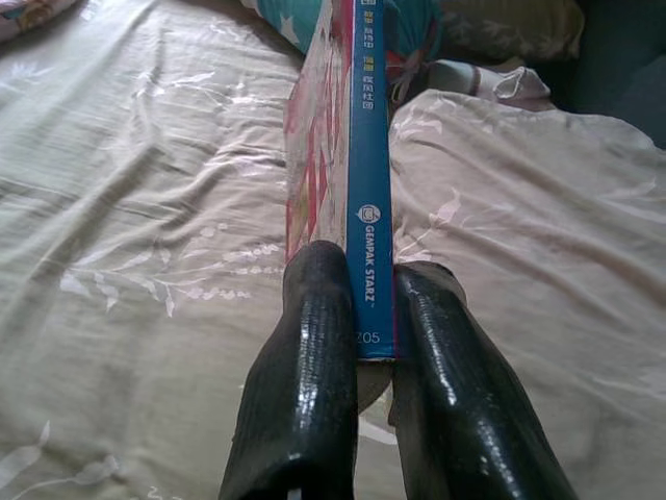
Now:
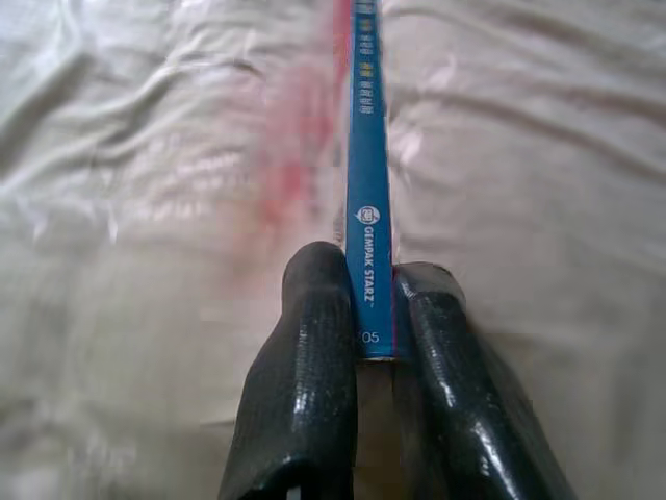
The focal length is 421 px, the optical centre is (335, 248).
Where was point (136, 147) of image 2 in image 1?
[191, 231]
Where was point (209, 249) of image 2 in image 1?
[249, 331]
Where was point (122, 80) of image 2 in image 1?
[181, 170]
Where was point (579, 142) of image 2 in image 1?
[549, 281]
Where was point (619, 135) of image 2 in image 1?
[581, 278]
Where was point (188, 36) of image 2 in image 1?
[237, 132]
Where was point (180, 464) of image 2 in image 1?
out of view
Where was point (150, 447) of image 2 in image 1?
out of view
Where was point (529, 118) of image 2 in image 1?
[513, 256]
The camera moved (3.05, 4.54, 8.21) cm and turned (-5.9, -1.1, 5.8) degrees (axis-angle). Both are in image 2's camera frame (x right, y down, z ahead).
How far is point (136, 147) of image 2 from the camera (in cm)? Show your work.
In image 1: (191, 231)
Lens distortion: small
Without the rotation = (191, 231) rotated by (5.9, 1.1, -5.8) degrees = (196, 202)
Shift in x = 196 − 136 = 60 px
Pixels from centre = 196 − 335 = -139 px
Depth = (focal length × move right − pixels from centre × move ahead) ÷ shift = (421 × 3.05 − (-139) × 8.21) ÷ 60 = (1284.05 − (-1141.19)) ÷ 60 = 2425.24 ÷ 60 = 40.4 cm
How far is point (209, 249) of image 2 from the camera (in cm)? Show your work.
In image 1: (249, 331)
Lens distortion: small
Without the rotation = (249, 331) rotated by (5.9, 1.1, -5.8) degrees = (265, 294)
Shift in x = 265 − 209 = 56 px
Pixels from centre = 265 − 335 = -70 px
Depth = (focal length × move right − pixels from centre × move ahead) ÷ shift = (421 × 3.05 − (-70) × 8.21) ÷ 56 = (1284.05 − (-574.7)) ÷ 56 = 1858.75 ÷ 56 = 33.2 cm
